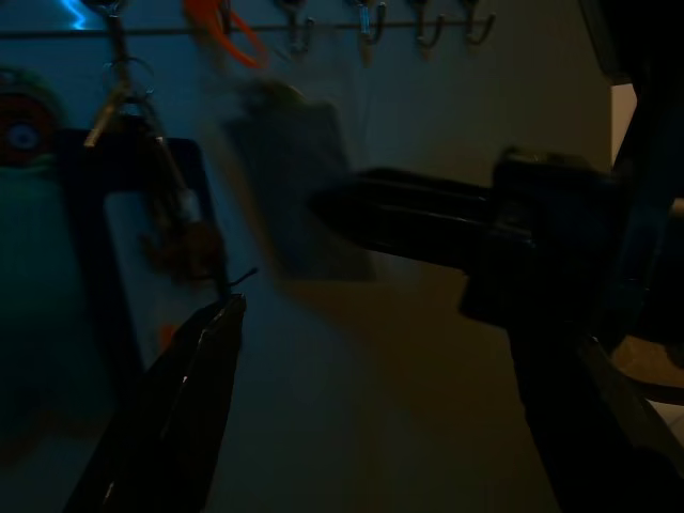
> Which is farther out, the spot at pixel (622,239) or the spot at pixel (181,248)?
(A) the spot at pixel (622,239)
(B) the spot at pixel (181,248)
B
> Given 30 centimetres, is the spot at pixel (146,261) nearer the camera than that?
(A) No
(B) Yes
B
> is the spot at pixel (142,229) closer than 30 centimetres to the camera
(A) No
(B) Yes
B
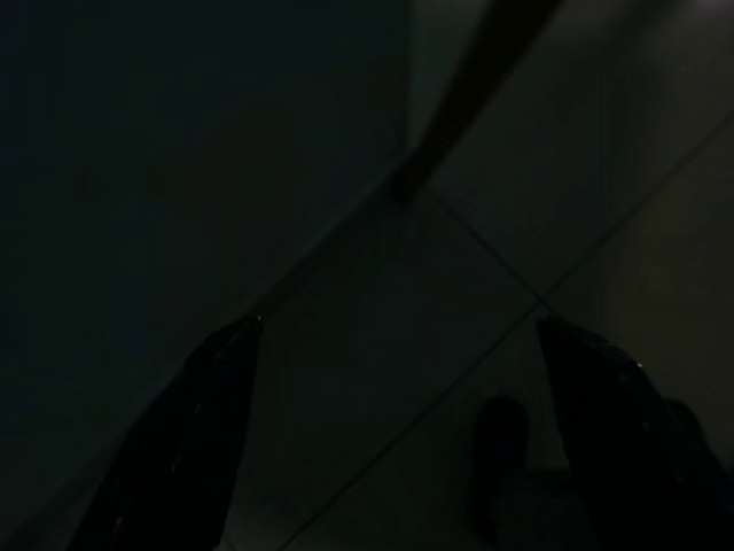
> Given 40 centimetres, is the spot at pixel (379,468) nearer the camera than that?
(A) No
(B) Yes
A
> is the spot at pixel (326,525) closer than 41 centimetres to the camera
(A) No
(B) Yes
A
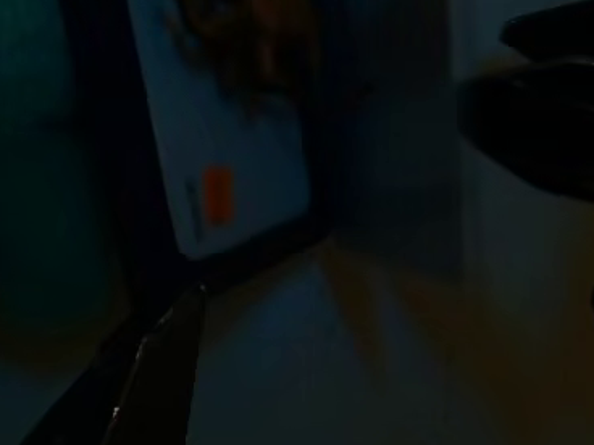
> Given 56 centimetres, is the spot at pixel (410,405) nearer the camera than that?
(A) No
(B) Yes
B
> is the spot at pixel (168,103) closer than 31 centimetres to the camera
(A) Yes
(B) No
A
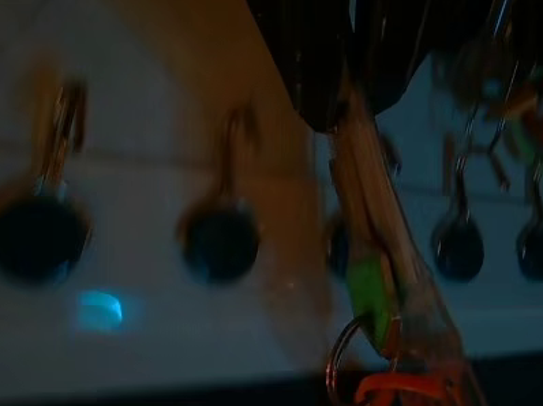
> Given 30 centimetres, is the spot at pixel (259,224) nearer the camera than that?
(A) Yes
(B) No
A
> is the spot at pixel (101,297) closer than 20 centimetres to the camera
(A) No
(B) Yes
B
